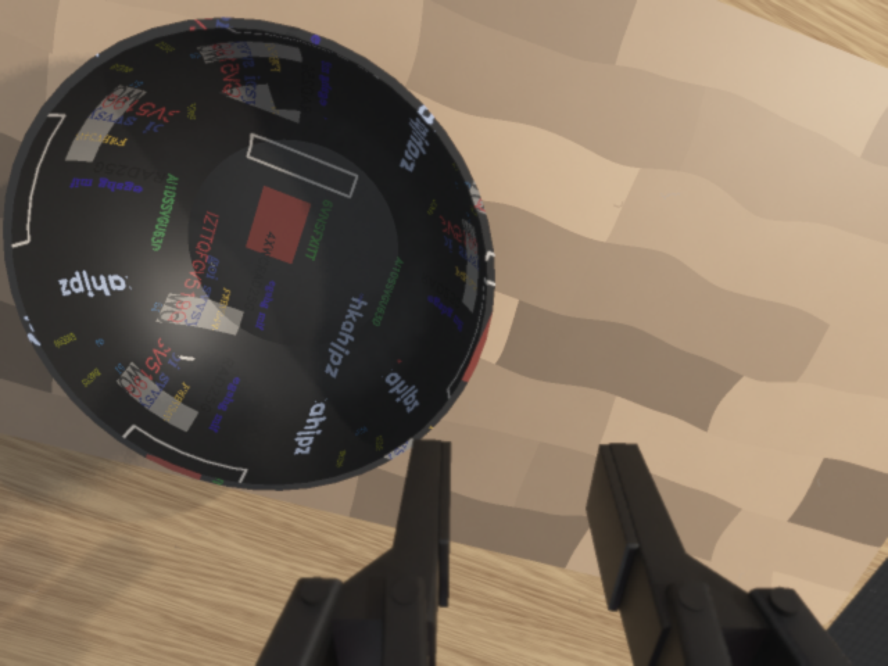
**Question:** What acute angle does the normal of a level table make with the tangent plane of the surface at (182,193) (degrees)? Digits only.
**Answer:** 52

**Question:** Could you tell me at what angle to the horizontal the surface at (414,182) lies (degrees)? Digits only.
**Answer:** 46

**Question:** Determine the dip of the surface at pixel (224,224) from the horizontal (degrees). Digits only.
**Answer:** 0

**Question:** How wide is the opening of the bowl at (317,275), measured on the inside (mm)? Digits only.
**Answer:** 147

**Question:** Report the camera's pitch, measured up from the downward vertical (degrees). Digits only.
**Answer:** 20

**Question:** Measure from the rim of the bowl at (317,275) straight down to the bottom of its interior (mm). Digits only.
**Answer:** 59

